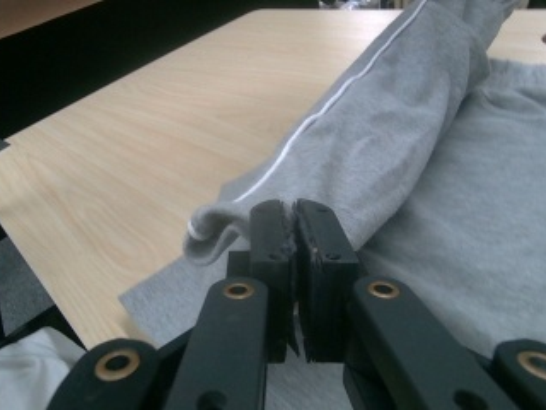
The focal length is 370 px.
- Does point x=14, y=197 appear deeper in the image than point x=526, y=187?
(A) No (B) Yes
- B
- Which sits in front relative to the camera, point x=203, y=96 or point x=529, y=292?
(A) point x=203, y=96 (B) point x=529, y=292
- B
- Tell me the distance between point x=529, y=292 and point x=529, y=64.
(A) 0.257 m (B) 0.027 m (C) 0.122 m (D) 0.058 m
- A
- What's the distance to point x=529, y=64 from the camera position?
(A) 0.355 m (B) 2.500 m (C) 1.304 m (D) 0.680 m
- A
